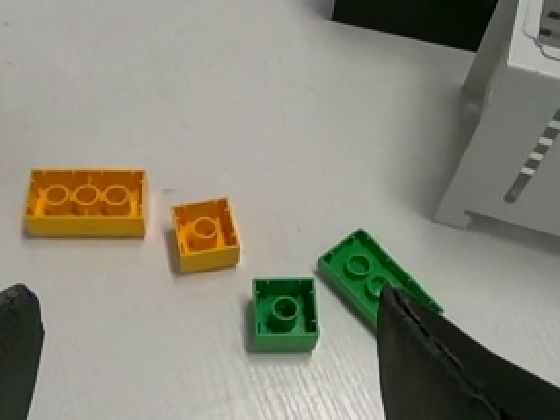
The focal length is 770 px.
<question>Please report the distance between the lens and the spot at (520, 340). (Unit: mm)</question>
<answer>408 millimetres</answer>
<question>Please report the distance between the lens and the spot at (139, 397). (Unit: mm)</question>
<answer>375 millimetres</answer>
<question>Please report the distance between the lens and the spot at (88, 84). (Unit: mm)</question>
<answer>476 millimetres</answer>
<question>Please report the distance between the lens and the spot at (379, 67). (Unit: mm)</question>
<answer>501 millimetres</answer>
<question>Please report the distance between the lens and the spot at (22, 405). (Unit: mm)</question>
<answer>138 millimetres</answer>
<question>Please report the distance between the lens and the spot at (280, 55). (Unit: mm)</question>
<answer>500 millimetres</answer>
